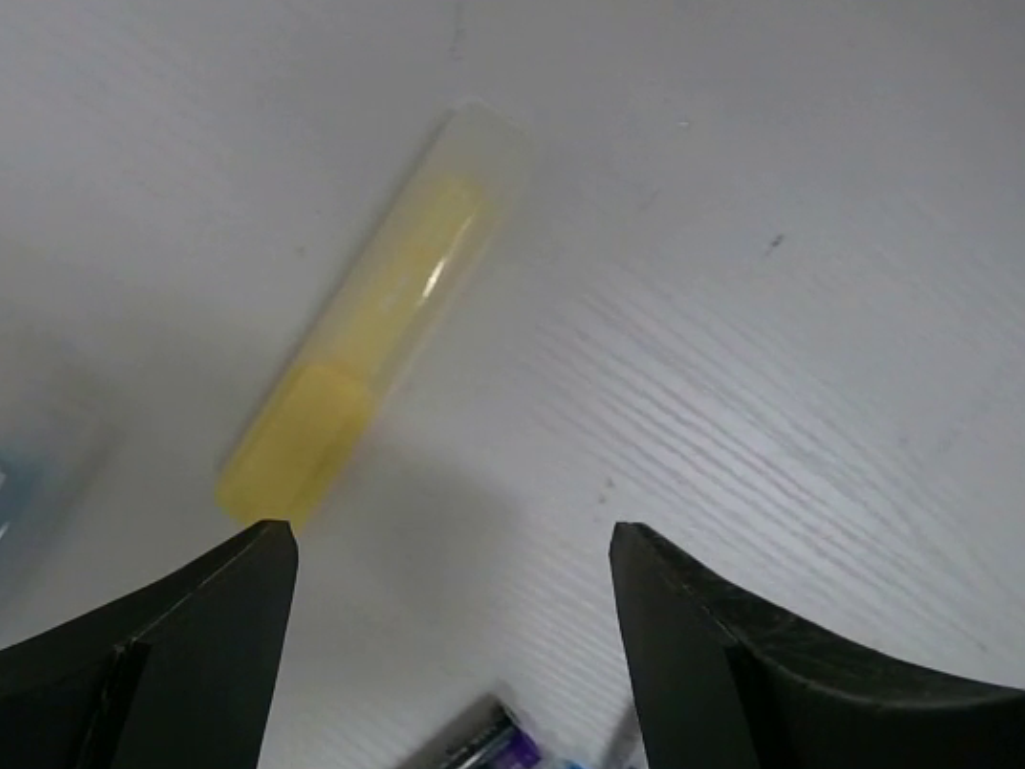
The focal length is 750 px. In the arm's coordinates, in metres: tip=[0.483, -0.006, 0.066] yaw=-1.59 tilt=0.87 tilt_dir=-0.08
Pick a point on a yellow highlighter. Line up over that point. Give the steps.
Yellow highlighter: at (456, 201)
Where the gripper would land: (443, 515)
Offset right in the picture ~ 0.003 m
Offset up in the picture ~ 0.081 m
Picture right, in the arm's axes = (cos(yaw), sin(yaw)) = (cos(-1.59), sin(-1.59)) = (-0.019, -1.000)
Picture up, in the arm's axes = (-sin(yaw), cos(yaw)) = (1.000, -0.019)
Move = offset right * picture right + offset up * picture up = 0.003 * (-0.019, -1.000) + 0.081 * (1.000, -0.019) = (0.081, -0.005) m
Target = tip + move = (0.483, -0.006) + (0.081, -0.005) = (0.564, -0.011) m
Length of the move = sqrt(0.081**2 + (-0.005)**2) = 0.081 m
Lined up to begin with (within 0.02 m)? 0.081 >= 0.02, so no
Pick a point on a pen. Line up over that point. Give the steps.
Pen: at (624, 762)
Where the gripper would land: (443, 515)
Offset right in the picture ~ 0.049 m
Offset up in the picture ~ -0.068 m
Picture right, in the arm's axes = (cos(yaw), sin(yaw)) = (cos(-1.59), sin(-1.59)) = (-0.019, -1.000)
Picture up, in the arm's axes = (-sin(yaw), cos(yaw)) = (1.000, -0.019)
Move = offset right * picture right + offset up * picture up = 0.049 * (-0.019, -1.000) + (-0.068) * (1.000, -0.019) = (-0.069, -0.048) m
Target = tip + move = (0.483, -0.006) + (-0.069, -0.048) = (0.414, -0.054) m
Length of the move = sqrt((-0.069)**2 + (-0.048)**2) = 0.084 m
Lined up to begin with (within 0.02 m)? 0.084 >= 0.02, so no
